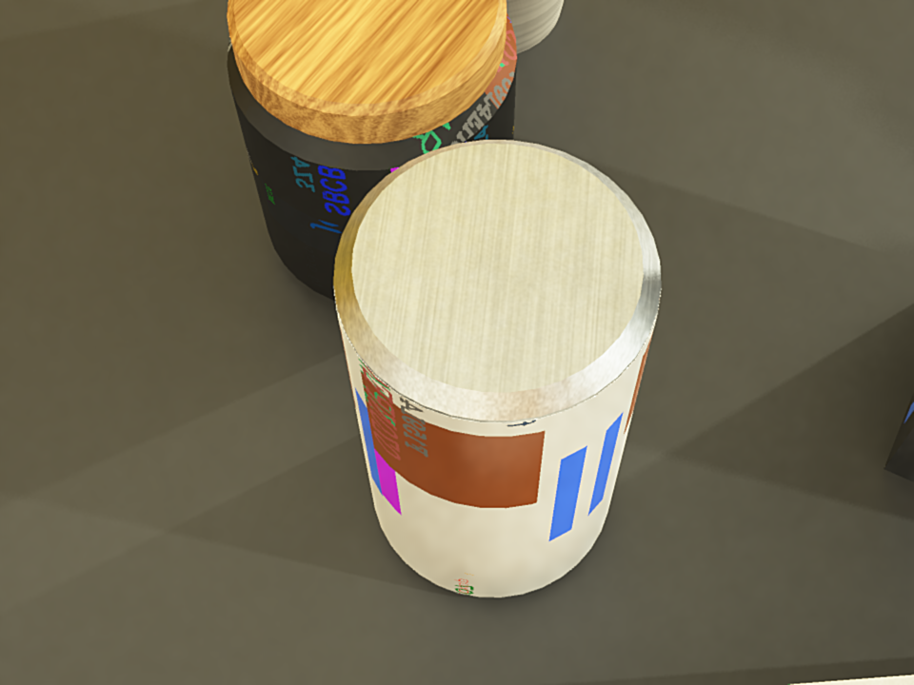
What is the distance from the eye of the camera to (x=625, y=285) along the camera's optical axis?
256 millimetres

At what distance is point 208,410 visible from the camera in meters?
0.379

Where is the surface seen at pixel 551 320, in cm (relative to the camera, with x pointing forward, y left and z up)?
(25.3, -1.8, 0.4)

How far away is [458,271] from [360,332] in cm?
2.3

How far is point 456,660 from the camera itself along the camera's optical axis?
34.4 centimetres

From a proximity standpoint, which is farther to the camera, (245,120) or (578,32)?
(578,32)

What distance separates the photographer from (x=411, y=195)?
267 mm

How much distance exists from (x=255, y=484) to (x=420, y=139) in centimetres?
11.2

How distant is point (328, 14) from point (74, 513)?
0.155 meters

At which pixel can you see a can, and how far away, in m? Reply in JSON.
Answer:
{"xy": [495, 357], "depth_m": 0.249}

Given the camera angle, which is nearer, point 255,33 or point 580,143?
point 255,33

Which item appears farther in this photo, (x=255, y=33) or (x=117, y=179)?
(x=117, y=179)

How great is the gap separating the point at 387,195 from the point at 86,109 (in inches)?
7.99

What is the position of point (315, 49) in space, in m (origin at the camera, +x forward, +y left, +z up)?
(0.318, 0.035, 0.071)

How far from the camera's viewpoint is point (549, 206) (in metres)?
0.265

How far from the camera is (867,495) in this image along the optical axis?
0.364 m

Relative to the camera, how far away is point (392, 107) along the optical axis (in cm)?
31.1

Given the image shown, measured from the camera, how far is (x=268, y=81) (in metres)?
0.315
